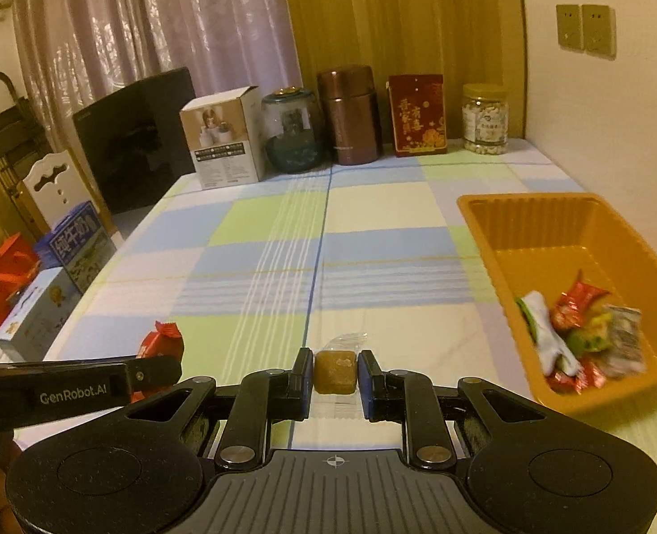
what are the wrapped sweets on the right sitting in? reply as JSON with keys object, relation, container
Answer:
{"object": "wrapped sweets", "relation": "in", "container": "orange plastic tray"}
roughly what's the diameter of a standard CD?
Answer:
about 12 cm
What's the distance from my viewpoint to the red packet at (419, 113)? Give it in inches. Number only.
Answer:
22.9
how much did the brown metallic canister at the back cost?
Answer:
Can't tell its price from the photo.
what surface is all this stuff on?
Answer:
table with a checked pastel cloth
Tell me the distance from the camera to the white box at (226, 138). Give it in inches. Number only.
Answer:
23.5
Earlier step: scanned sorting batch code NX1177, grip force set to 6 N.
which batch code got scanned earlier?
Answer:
The scanned batch code was NX1177.
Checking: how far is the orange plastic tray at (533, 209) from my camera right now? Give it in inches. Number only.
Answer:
13.6
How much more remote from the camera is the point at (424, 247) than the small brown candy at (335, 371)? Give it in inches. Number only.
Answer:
11.0
